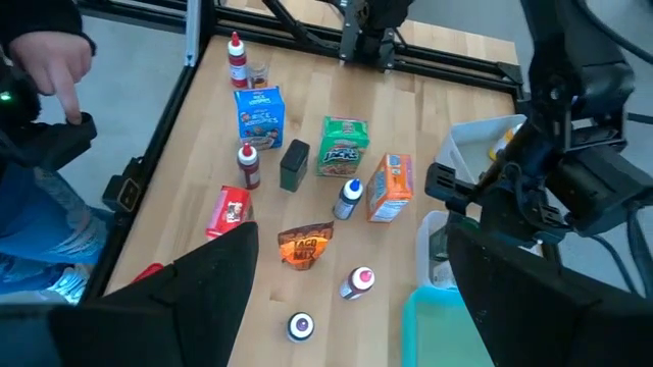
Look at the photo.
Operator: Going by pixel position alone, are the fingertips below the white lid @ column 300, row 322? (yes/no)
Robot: No
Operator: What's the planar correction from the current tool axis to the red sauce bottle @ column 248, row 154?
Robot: Left 128 mm; down 83 mm
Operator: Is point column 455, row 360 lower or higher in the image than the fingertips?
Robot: Lower
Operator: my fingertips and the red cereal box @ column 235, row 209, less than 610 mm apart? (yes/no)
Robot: Yes
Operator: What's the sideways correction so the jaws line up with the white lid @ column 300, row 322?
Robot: Left 42 mm
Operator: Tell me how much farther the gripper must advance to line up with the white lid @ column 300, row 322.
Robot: 225 mm
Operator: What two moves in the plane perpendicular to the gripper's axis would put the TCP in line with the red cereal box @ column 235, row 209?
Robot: Left 129 mm; down 131 mm
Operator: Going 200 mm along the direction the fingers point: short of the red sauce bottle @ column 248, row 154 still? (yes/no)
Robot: Yes
